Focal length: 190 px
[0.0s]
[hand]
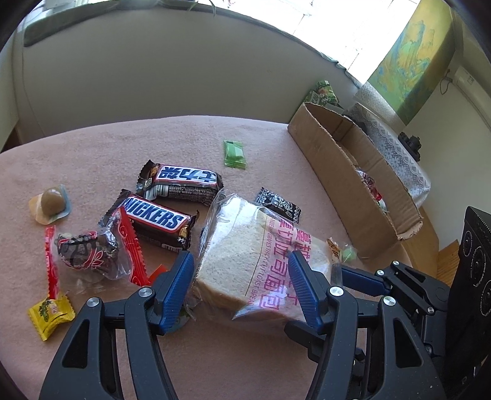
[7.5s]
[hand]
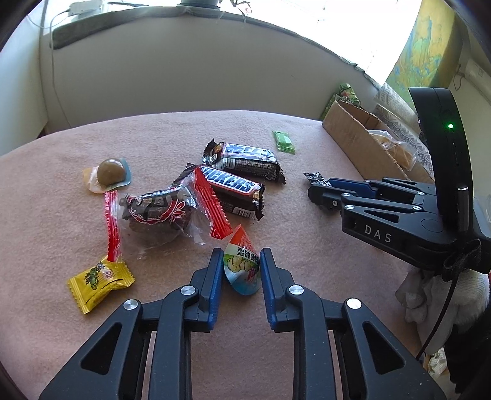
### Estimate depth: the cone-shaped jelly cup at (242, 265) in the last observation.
0.107 metres

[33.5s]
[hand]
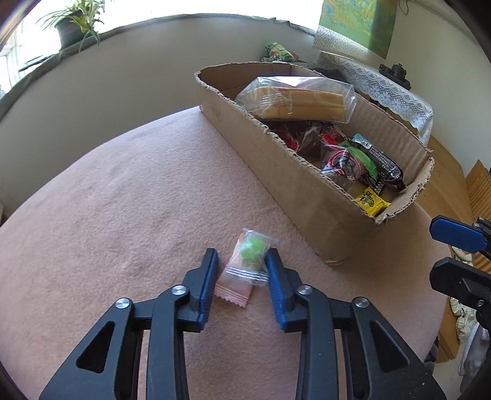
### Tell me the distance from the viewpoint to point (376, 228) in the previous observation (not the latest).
0.091 metres

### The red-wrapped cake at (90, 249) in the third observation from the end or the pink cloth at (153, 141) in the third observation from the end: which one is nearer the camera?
The red-wrapped cake

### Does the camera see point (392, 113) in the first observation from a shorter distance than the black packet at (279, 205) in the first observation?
No

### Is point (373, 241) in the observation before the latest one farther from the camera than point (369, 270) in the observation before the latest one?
No

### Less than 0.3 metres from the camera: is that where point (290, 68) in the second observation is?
No

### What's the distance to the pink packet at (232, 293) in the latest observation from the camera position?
0.104 metres

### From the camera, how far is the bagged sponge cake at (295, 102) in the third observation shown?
0.147 metres

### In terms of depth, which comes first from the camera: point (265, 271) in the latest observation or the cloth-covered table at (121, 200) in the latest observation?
Point (265, 271) in the latest observation

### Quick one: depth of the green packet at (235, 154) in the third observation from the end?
0.218 metres

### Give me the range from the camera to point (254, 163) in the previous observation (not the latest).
0.174 metres

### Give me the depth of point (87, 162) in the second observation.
0.140 metres

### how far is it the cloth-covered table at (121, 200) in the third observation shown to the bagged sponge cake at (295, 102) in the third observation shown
0.176 metres

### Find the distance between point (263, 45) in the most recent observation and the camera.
0.604 metres

